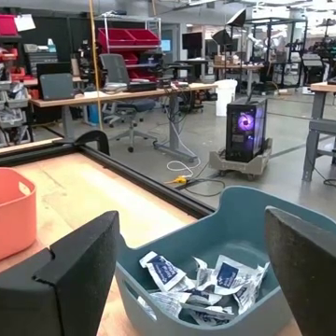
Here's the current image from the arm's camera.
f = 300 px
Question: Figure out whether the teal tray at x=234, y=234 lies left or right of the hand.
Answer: right

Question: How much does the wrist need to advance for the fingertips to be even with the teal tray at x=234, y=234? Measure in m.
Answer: 0.236

